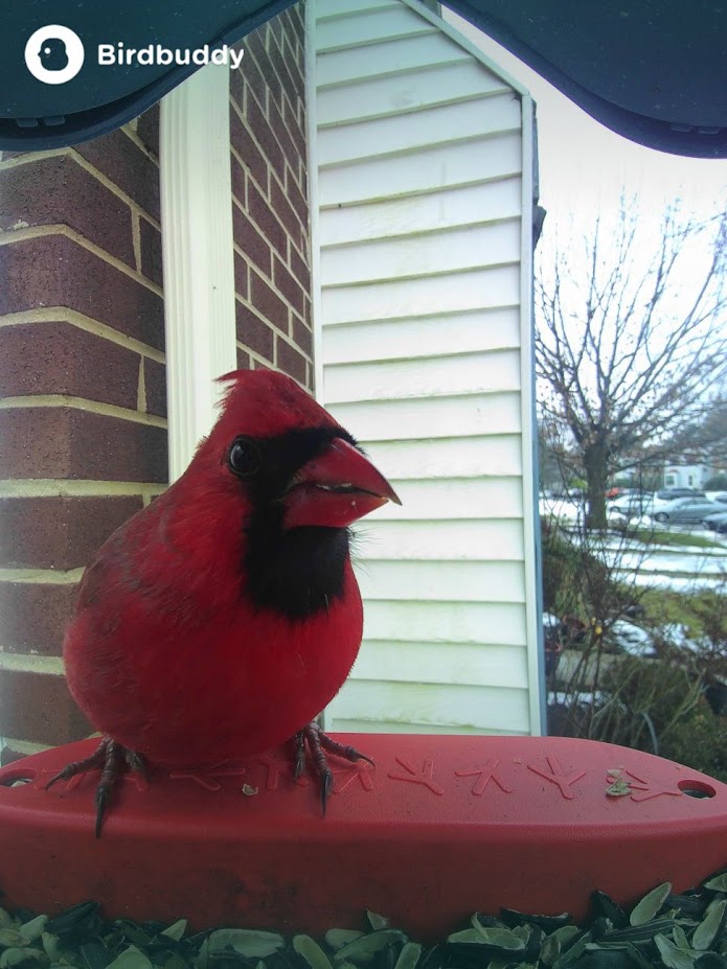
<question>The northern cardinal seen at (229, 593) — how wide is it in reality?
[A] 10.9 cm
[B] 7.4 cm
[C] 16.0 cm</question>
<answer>B</answer>
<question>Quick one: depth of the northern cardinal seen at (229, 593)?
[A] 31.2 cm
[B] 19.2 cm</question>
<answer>B</answer>
